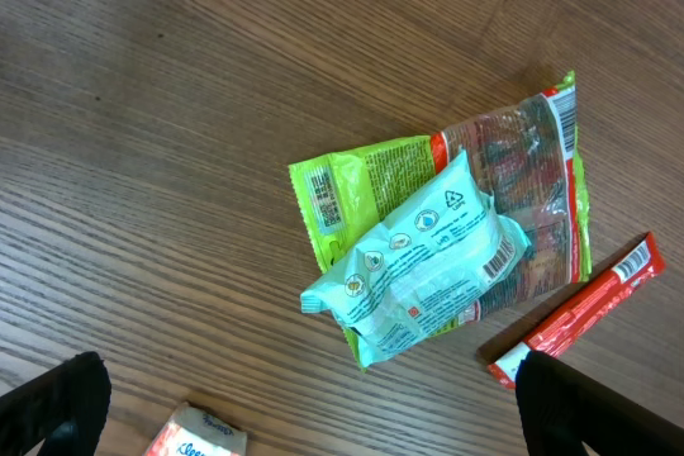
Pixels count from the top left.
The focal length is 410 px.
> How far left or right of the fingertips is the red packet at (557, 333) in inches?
right 6.8
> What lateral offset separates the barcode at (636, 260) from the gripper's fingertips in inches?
right 9.1
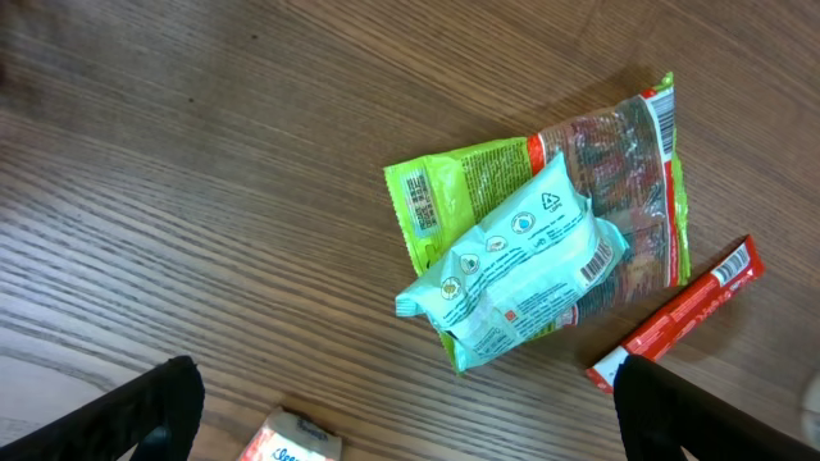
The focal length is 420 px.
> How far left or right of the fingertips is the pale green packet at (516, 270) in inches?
right 2.3
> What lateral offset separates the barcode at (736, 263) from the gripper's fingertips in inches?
right 9.1
